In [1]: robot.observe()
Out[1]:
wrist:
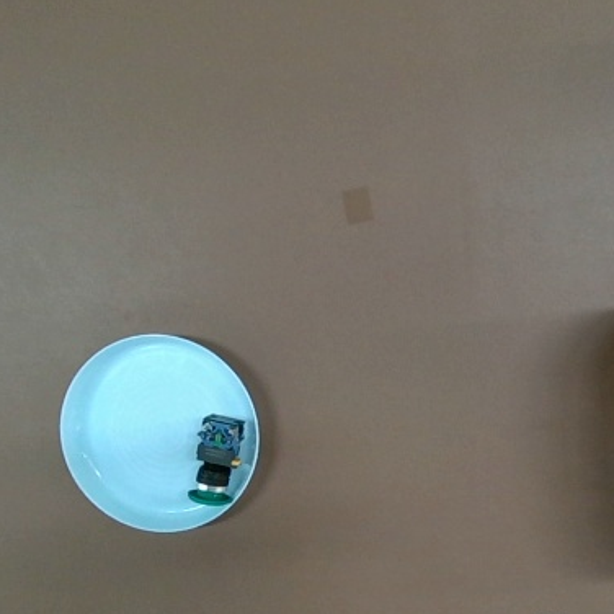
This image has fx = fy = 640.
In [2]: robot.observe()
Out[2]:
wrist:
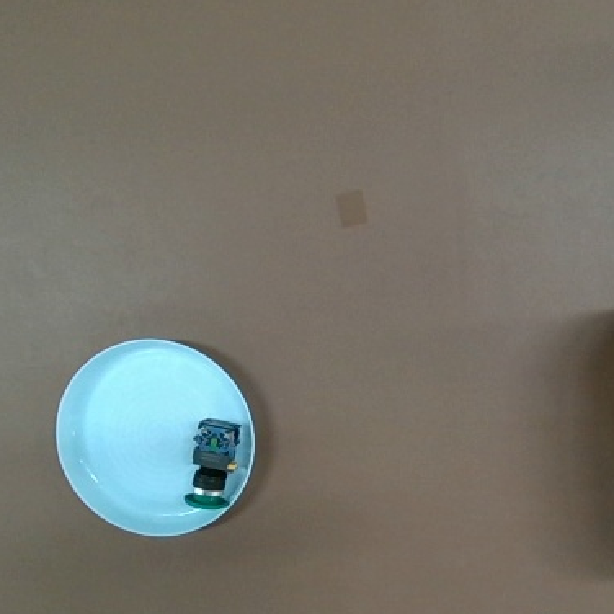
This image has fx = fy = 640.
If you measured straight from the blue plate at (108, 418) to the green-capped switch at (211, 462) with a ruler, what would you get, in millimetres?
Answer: 114 millimeters.
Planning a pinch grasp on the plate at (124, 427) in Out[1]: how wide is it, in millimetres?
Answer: 186 millimeters.
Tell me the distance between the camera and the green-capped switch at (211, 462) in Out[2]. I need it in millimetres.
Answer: 567 millimeters.
